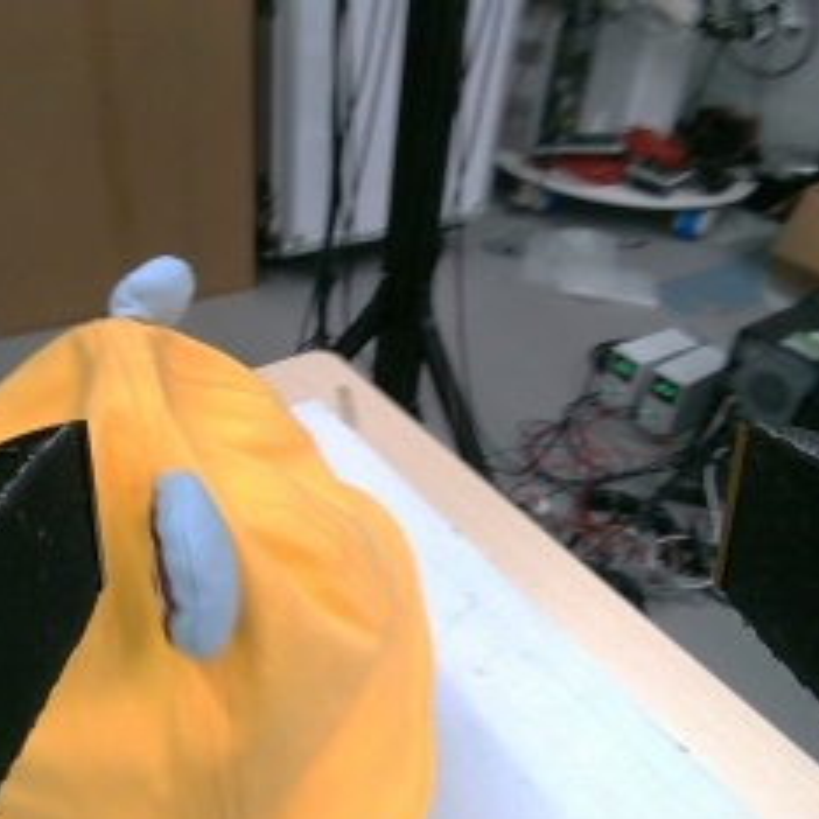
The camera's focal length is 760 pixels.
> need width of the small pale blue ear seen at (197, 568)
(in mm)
17
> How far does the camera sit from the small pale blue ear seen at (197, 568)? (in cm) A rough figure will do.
16
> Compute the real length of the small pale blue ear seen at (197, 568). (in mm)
40
